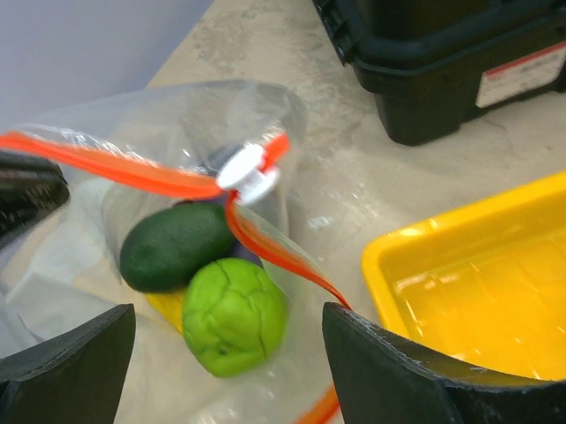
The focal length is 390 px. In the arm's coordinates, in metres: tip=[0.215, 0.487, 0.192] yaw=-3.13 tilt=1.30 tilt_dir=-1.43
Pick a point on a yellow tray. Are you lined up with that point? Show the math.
Yellow tray: at (483, 274)
Spot straight below the gripper: (326, 374)
Error right in the image ≈ 0.120 m
Error up in the image ≈ 0.056 m
Image right, in the arm's axes = (cos(yaw), sin(yaw)) = (cos(-3.13), sin(-3.13)) = (-1.000, -0.012)
Image up, in the arm's axes = (-sin(yaw), cos(yaw)) = (0.012, -1.000)
Move = error right · image right + error up · image up = 0.120 · (-1.000, -0.012) + 0.056 · (0.012, -1.000) = (-0.119, -0.057) m
Goal = tip + move = (0.215, 0.487) + (-0.119, -0.057) = (0.096, 0.430) m
Length of the move = √((-0.119)² + (-0.057)²) = 0.132 m
Lined up (within 0.02 m)? 0.132 ≥ 0.02, so no
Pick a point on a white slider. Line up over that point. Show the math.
White slider: at (254, 189)
Spot straight below the gripper: (326, 374)
Error right in the image ≈ 0.032 m, ignoring height (the point only appears left of the landing spot because of the viewpoint)
Error up in the image ≈ 0.017 m
Image right, in the arm's axes = (cos(yaw), sin(yaw)) = (cos(-3.13), sin(-3.13)) = (-1.000, -0.012)
Image up, in the arm's axes = (-sin(yaw), cos(yaw)) = (0.012, -1.000)
Move = error right · image right + error up · image up = 0.032 · (-1.000, -0.012) + 0.017 · (0.012, -1.000) = (-0.032, -0.017) m
Goal = tip + move = (0.215, 0.487) + (-0.032, -0.017) = (0.183, 0.470) m
Length of the move = √((-0.032)² + (-0.017)²) = 0.036 m
Lined up to begin with (within 0.02 m)? 0.036 ≥ 0.02, so no
